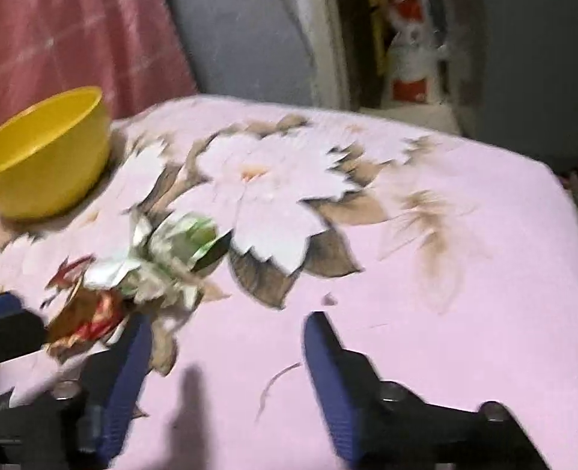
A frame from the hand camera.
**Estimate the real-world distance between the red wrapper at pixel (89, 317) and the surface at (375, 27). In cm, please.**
roughly 144.9 cm

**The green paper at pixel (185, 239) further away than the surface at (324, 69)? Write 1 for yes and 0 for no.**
0

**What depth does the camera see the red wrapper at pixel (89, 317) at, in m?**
roughly 0.152 m

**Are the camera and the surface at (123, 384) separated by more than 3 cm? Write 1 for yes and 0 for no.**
1

